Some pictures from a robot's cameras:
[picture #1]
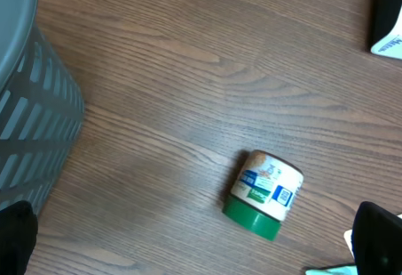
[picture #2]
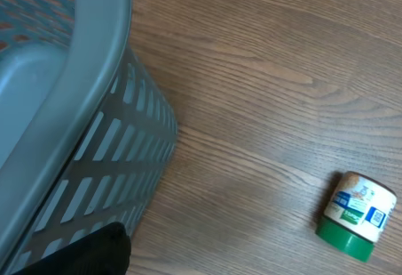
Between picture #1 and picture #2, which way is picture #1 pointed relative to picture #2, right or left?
Right.

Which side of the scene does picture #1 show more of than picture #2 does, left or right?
Right.

